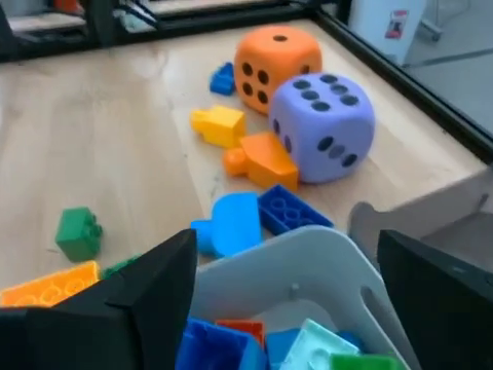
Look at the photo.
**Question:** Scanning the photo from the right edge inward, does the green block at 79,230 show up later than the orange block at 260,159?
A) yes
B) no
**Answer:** A) yes

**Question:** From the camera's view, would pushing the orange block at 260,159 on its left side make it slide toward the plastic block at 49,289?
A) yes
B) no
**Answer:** B) no

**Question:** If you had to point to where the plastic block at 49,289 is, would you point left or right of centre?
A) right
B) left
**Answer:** B) left

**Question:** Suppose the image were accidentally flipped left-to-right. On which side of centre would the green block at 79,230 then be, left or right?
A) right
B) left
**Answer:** A) right

